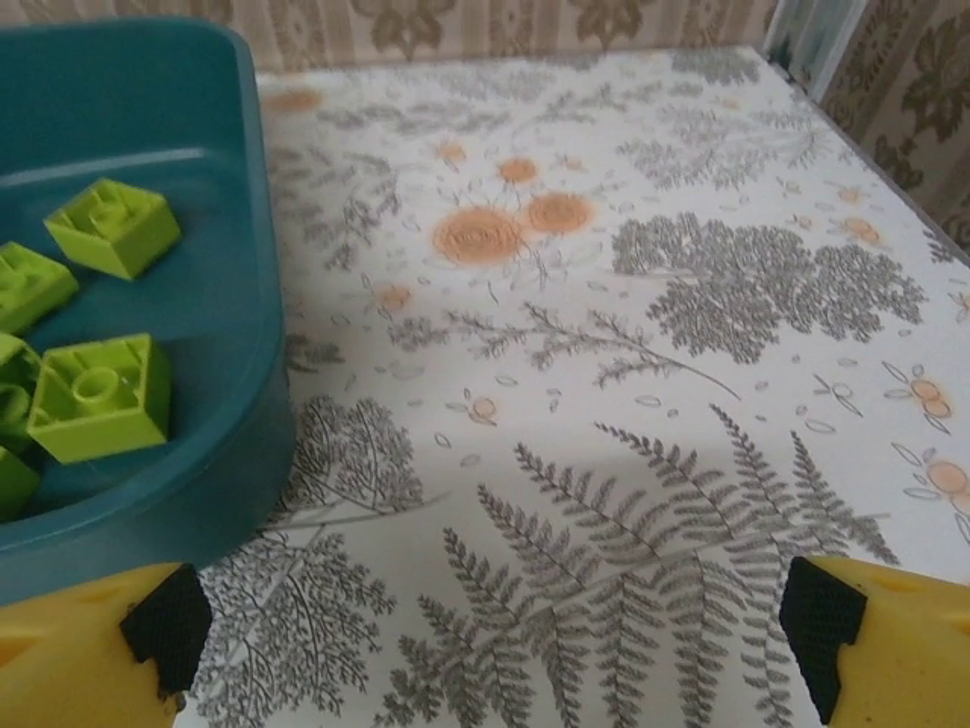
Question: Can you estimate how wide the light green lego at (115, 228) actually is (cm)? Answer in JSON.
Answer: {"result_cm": 4.3}

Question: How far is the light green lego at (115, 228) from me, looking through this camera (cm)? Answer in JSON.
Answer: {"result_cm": 23.3}

